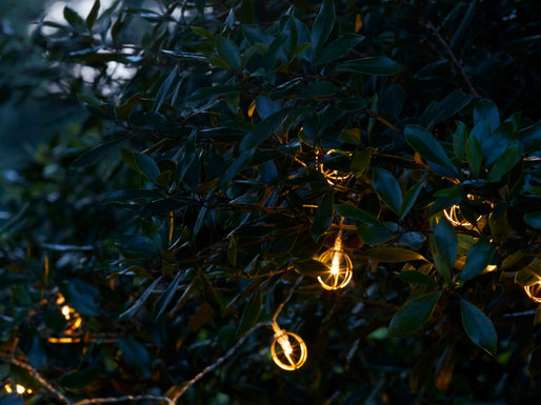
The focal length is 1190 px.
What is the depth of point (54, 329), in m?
2.175
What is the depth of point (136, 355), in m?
2.123
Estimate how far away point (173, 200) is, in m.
1.561
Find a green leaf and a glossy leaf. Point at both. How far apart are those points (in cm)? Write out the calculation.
Green leaf: pixel (372, 65), depth ≈ 155.0 cm
Glossy leaf: pixel (478, 327), depth ≈ 145.2 cm
Gap in the image plane ≈ 36.2 cm
Depth gap = 155.0 − 145.2 = 9.8 cm
Distance = √(gap in the image plane² + depth gap²) = √(36.2² + 9.8²) = 37.5 cm
